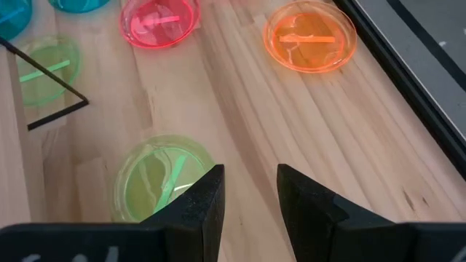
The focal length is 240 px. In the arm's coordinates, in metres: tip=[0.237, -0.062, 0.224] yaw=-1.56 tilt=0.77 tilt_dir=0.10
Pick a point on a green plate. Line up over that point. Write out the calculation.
Green plate: pixel (164, 178)
Spot straight below the gripper: (253, 213)
Offset right in the image ≈ -0.130 m
Offset up in the image ≈ 0.050 m
Image right, in the arm's axes = (cos(yaw), sin(yaw)) = (cos(-1.56), sin(-1.56)) = (0.011, -1.000)
Image up, in the arm's axes = (-sin(yaw), cos(yaw)) = (1.000, 0.011)
Move = offset right × image right + offset up × image up = -0.130 × (0.011, -1.000) + 0.050 × (1.000, 0.011) = (0.049, 0.131) m
Goal = tip + move = (0.237, -0.062) + (0.049, 0.131) = (0.286, 0.069) m
Length of the move = √(0.049² + 0.131²) = 0.140 m
Already lined up (within 0.02 m)? 0.140 ≥ 0.02, so no
